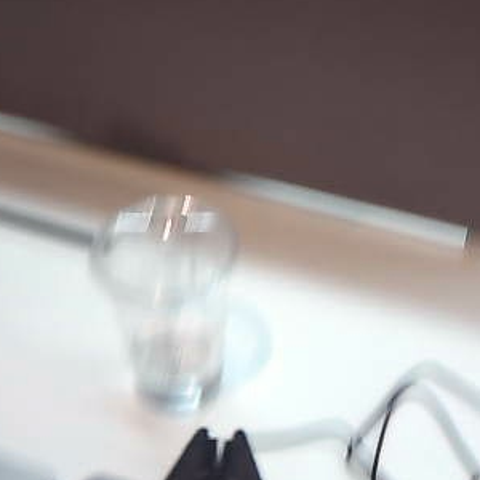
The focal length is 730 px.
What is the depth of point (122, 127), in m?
0.759
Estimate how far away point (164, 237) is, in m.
0.476
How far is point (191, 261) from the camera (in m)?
0.463
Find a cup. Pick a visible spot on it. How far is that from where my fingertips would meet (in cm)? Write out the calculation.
Where the fingertips would meet: pixel (224, 461), depth: about 9.6 cm
Cup: pixel (164, 253), depth: about 46.6 cm
Ahead = object depth - fingertip depth = 46.6 - 9.6 = 37.0 cm
Right of the fingertips: about -7.3 cm
Down from the fingertips: about 1.1 cm
Distance = sqrt(ahead^2 + right^2 + down^2) = sqrt(37.0^2 + (-7.3)^2 + 1.1^2) = 37.7 cm
